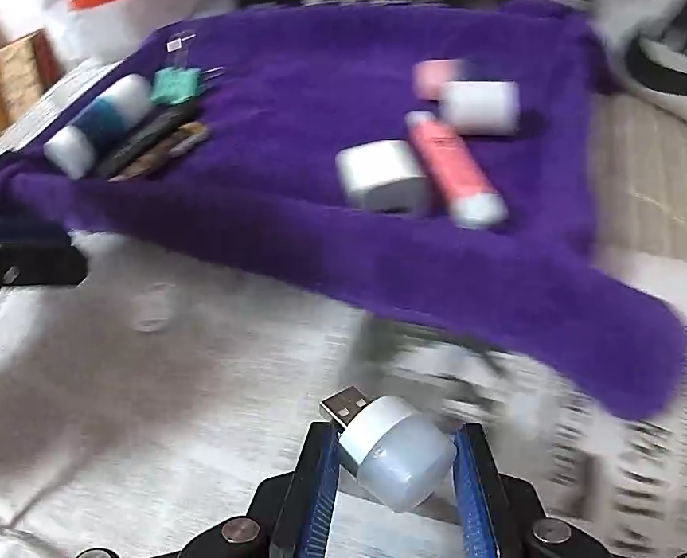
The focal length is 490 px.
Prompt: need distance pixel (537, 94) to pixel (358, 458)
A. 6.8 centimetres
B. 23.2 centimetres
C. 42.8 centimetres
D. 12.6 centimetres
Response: B

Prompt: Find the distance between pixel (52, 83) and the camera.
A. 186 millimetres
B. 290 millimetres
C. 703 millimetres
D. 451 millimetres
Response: C

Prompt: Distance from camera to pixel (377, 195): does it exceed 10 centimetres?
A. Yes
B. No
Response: A

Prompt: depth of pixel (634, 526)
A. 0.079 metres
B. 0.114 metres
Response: B

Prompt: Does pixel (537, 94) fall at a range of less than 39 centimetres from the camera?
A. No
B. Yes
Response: B

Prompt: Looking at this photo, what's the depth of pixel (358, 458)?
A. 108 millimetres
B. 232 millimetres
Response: A

